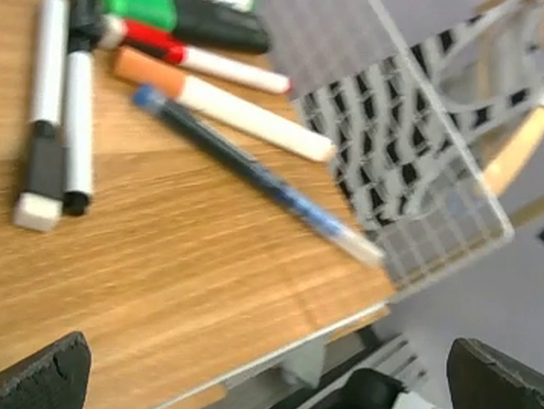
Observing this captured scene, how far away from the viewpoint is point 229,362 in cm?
22.1

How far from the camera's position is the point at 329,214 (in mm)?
303

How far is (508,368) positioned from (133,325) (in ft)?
0.434

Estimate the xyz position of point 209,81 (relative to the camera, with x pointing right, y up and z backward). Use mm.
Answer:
(-31, 61, -309)

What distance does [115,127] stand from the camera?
0.807ft

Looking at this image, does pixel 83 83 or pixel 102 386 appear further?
pixel 83 83

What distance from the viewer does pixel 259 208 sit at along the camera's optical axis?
0.279m

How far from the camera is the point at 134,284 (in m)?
0.214

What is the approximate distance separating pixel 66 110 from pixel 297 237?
11.5cm

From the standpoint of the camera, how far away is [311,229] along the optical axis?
293 millimetres

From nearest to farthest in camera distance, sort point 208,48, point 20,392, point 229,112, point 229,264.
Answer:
point 20,392 → point 229,264 → point 229,112 → point 208,48

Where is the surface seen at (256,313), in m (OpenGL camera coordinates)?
(-0.006, -0.045, -0.243)

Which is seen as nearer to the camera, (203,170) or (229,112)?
(203,170)

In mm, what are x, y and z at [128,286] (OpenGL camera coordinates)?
(-51, -29, -212)

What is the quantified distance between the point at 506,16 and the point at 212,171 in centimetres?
59.5

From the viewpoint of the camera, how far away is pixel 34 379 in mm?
111

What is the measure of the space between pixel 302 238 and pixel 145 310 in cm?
9.7

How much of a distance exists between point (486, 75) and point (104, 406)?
0.618m

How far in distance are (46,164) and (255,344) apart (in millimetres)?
101

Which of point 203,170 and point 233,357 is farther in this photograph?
point 203,170

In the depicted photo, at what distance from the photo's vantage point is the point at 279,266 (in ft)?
0.868

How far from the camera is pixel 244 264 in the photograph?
251 millimetres

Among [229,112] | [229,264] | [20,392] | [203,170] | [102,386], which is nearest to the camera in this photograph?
[20,392]
